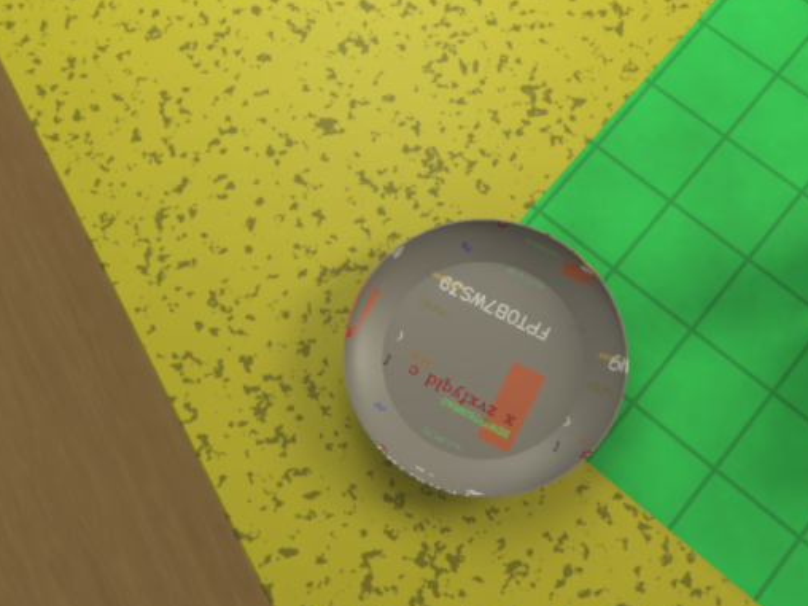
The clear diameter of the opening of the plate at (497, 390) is 15 centimetres.
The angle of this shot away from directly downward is 16 deg.
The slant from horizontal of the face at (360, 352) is 36 deg.
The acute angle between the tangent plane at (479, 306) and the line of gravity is 90 deg.
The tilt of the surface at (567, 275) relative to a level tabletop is 33 deg.
